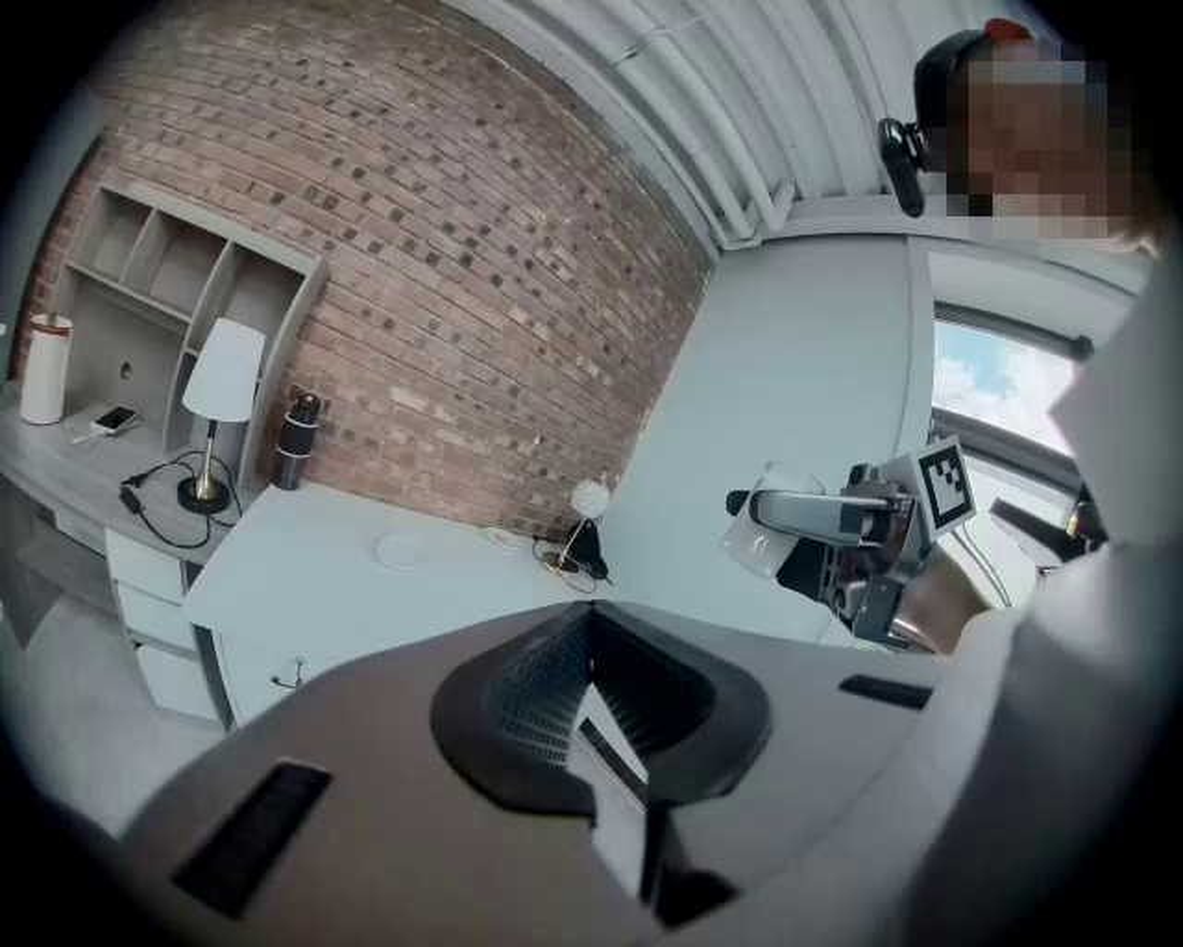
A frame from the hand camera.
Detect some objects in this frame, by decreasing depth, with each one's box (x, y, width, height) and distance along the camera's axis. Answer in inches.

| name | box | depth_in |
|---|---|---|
| white plate | [484, 527, 37, 24] | 39.6 |
| small white desk lamp | [542, 470, 68, 103] | 35.9 |
| white plate | [377, 533, 52, 39] | 23.6 |

